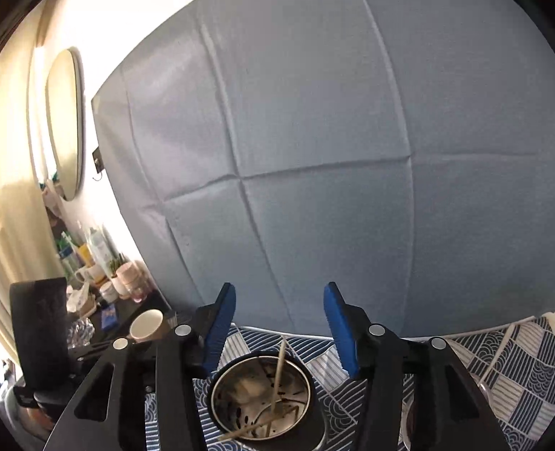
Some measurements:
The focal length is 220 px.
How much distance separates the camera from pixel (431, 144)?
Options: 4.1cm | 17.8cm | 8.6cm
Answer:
17.8cm
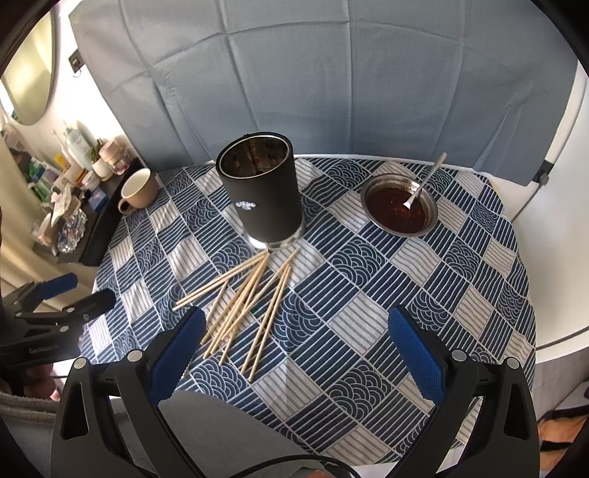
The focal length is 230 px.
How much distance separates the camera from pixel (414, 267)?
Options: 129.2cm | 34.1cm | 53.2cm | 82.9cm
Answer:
34.1cm
